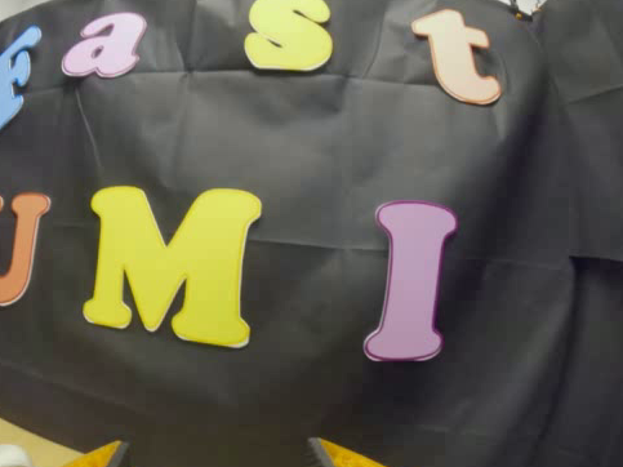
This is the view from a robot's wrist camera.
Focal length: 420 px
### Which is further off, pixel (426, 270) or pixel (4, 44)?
I'd go with pixel (4, 44).

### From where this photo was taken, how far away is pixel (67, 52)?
Roughly 95.3 cm.

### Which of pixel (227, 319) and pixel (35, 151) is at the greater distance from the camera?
Pixel (35, 151), it's more distant.

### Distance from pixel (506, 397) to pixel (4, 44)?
~184.2 cm

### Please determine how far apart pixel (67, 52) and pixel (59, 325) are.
roughly 85.6 cm

